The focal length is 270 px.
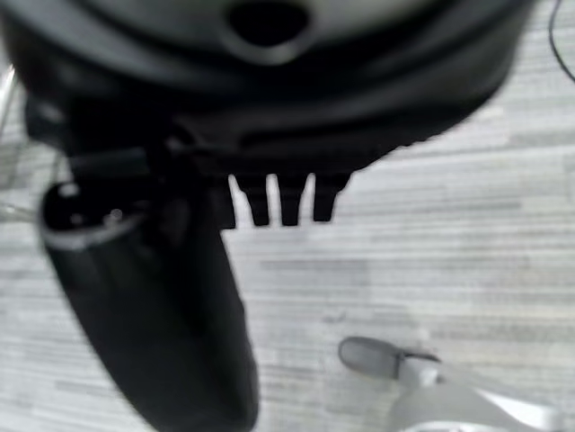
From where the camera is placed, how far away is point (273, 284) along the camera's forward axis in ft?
2.144

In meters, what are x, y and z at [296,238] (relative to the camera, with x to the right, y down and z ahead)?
(0.025, 0.029, 0.648)

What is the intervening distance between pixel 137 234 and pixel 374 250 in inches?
22.92

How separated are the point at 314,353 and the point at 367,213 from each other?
0.336 m

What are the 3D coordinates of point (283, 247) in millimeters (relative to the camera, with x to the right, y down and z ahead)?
(-7, 51, 655)

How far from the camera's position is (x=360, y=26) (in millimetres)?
53

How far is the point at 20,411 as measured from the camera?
0.853 m

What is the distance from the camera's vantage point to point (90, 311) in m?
0.071

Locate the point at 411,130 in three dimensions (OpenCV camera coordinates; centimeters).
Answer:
(3.0, -2.3, 6.5)

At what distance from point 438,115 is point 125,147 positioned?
76mm

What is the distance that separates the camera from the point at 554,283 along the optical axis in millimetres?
523

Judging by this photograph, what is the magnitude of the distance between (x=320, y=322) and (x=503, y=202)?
0.464 m

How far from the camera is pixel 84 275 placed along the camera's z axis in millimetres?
66

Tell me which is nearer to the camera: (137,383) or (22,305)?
(137,383)

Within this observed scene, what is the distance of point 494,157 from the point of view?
0.579 meters

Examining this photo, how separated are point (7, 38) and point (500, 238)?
70.9cm

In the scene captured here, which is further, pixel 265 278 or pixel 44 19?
pixel 265 278

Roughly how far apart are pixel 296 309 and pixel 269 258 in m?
0.136

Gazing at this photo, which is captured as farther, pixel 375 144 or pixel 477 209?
pixel 477 209

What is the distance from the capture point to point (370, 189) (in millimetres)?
620

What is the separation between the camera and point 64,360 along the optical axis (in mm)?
811

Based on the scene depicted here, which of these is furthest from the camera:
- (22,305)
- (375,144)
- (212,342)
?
(22,305)

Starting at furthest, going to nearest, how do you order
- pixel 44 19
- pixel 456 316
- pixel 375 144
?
pixel 456 316
pixel 375 144
pixel 44 19
